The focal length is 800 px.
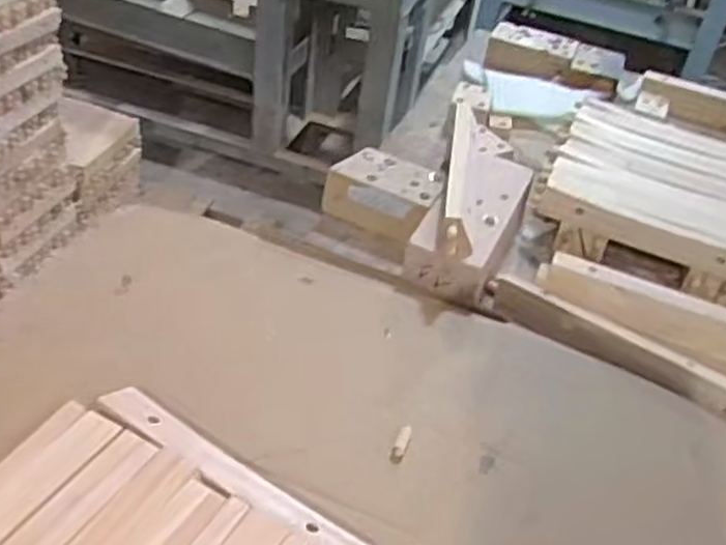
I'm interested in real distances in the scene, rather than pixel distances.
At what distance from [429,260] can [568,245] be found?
0.204 m

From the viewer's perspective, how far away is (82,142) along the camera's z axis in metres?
1.823

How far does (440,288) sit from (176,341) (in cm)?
27.9

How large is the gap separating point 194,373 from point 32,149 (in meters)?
0.994

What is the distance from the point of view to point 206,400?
0.733 m

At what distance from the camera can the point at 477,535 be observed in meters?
0.635

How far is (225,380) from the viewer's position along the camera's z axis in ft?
2.474

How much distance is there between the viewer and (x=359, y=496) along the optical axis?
2.142ft

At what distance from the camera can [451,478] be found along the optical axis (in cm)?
67.5

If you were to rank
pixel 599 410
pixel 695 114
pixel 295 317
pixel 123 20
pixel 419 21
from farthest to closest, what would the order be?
pixel 123 20 → pixel 419 21 → pixel 695 114 → pixel 295 317 → pixel 599 410

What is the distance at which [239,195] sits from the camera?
93.34 inches

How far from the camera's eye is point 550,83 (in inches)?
48.31

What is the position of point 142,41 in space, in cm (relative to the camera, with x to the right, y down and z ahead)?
(-66.7, -69.7, 239.3)

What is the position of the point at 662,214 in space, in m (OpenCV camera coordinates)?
(0.340, -0.065, 0.915)

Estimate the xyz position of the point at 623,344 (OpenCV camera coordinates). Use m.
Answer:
(0.260, 0.072, 0.804)

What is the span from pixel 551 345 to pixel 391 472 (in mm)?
220

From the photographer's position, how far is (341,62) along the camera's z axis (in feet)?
7.682

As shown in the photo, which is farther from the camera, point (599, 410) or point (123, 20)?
point (123, 20)

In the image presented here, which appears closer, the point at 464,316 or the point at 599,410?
the point at 599,410

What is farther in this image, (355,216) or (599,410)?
(355,216)

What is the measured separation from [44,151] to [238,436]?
110.2 cm

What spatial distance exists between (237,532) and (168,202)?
161.4 cm

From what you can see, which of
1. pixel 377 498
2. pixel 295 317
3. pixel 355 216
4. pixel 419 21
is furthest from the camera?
pixel 419 21
